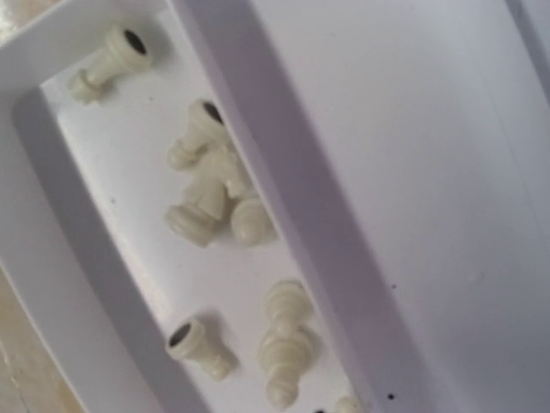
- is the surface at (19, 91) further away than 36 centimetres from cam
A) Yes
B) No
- B
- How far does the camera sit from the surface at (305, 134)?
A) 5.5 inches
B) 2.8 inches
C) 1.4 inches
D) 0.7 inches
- A
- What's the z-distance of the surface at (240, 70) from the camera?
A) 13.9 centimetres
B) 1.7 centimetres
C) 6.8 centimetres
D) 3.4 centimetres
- A
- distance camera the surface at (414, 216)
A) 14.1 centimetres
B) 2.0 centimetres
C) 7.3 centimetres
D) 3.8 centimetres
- A
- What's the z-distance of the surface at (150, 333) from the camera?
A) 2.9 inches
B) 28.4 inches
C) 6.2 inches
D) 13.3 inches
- C
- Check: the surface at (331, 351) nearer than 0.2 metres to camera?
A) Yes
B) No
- A
